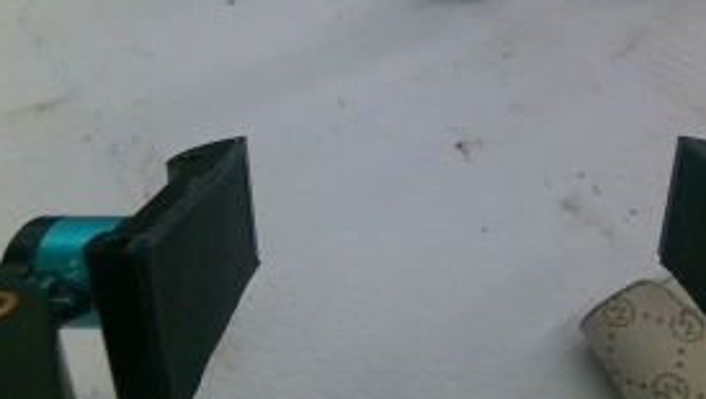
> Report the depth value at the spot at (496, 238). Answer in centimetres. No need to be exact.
20 cm
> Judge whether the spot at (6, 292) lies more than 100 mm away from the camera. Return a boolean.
false
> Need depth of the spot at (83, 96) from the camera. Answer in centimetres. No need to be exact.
25 cm
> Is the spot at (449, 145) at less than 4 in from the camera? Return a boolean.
false
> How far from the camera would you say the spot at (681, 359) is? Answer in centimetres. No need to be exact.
15 cm
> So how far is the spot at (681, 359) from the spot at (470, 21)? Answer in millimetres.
211 mm
